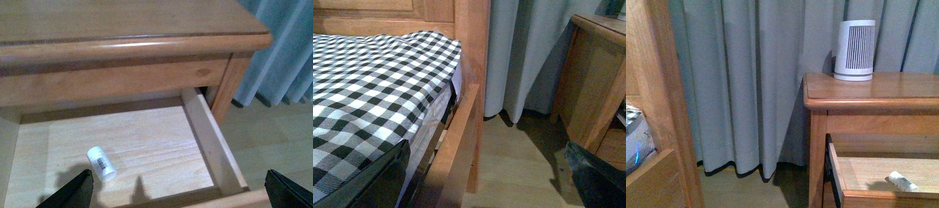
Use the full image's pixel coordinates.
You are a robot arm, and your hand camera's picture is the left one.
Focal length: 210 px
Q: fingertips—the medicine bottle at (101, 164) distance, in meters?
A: The gap is 0.258 meters.
